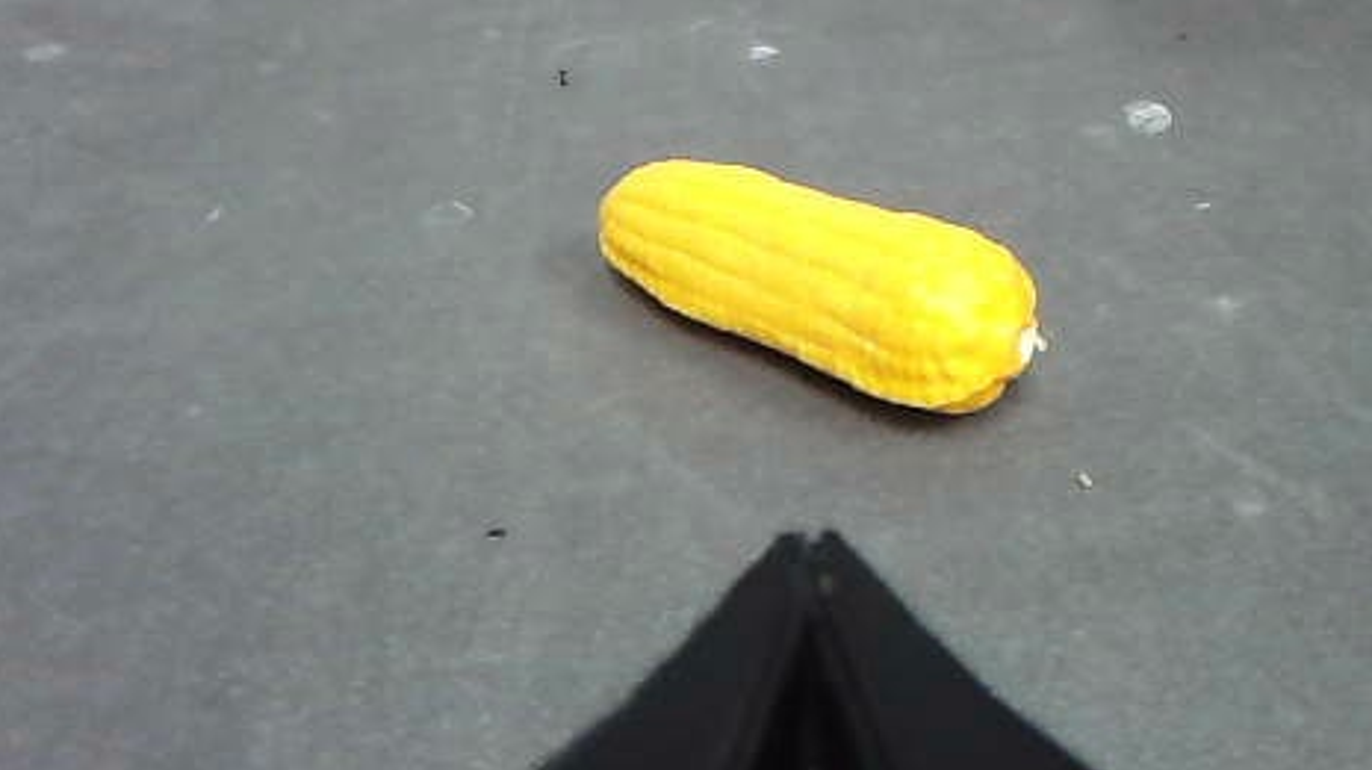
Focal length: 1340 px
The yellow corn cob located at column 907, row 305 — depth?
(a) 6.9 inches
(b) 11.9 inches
b
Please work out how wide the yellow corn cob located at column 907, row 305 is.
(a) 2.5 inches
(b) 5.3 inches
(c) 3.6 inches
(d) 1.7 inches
d
